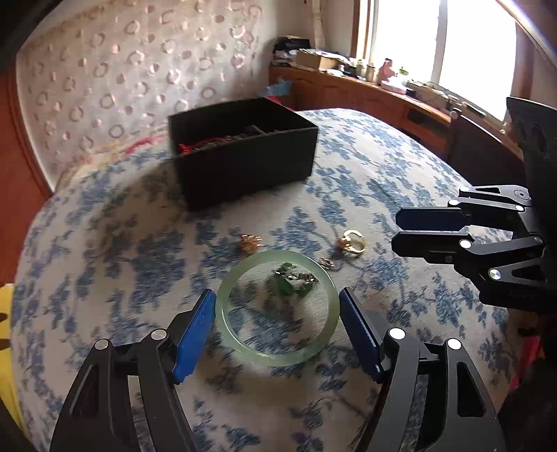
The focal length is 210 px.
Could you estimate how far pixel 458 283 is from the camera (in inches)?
5.39

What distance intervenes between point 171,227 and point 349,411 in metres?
0.186

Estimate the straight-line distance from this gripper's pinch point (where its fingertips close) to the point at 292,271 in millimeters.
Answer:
17

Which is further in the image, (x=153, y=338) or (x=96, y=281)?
(x=96, y=281)

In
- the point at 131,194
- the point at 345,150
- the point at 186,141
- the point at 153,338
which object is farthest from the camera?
the point at 345,150

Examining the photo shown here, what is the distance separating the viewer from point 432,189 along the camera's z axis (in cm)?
22.2

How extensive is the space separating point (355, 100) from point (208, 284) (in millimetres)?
1551

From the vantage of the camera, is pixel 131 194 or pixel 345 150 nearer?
pixel 131 194

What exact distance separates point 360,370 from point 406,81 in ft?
5.907

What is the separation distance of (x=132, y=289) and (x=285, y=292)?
11.2cm

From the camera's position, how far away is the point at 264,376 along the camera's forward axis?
0.100 m

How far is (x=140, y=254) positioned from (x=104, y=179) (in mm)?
174

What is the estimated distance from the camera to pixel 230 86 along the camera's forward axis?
1.654 metres

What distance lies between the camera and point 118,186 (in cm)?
20.5

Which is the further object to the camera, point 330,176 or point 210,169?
point 330,176

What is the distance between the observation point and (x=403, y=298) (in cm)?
13.1

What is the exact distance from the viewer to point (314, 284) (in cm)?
13.8

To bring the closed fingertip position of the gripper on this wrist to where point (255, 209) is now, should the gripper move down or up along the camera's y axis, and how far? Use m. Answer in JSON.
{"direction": "up", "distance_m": 0.058}

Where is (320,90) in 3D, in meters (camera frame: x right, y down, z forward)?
(0.334, -1.164, 1.389)

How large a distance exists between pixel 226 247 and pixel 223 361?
81mm

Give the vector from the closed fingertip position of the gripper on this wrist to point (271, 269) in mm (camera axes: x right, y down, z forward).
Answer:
(-5, -13, 14)

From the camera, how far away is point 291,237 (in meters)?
0.163

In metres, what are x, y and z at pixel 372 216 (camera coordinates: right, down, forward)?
(0.086, -0.018, 0.182)

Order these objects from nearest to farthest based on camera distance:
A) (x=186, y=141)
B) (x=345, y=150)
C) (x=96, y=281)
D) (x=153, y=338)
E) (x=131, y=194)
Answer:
(x=153, y=338)
(x=96, y=281)
(x=131, y=194)
(x=186, y=141)
(x=345, y=150)

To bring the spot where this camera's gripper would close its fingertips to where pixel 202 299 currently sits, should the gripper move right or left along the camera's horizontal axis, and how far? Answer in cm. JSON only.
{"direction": "left", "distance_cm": 3.8}

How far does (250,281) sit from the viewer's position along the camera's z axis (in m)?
0.138

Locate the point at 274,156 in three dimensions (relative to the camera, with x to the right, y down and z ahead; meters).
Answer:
(-0.004, -0.068, 0.172)
